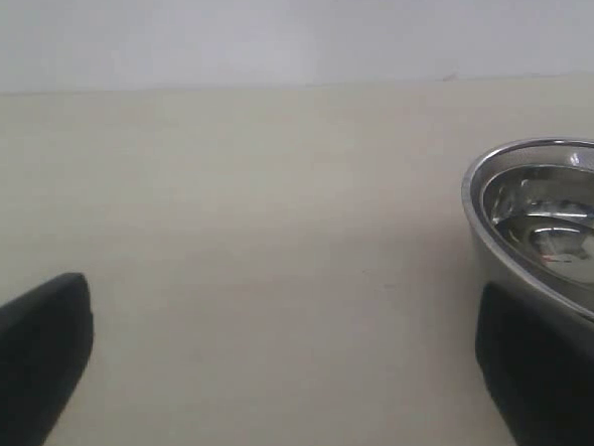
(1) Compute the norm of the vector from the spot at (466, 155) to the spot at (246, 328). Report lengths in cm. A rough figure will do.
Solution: Around 32 centimetres.
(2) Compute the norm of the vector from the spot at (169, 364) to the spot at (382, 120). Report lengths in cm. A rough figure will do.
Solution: Around 40 centimetres.
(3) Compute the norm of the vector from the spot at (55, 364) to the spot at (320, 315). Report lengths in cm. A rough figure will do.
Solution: Around 26 centimetres.
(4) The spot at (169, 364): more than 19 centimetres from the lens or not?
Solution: Yes
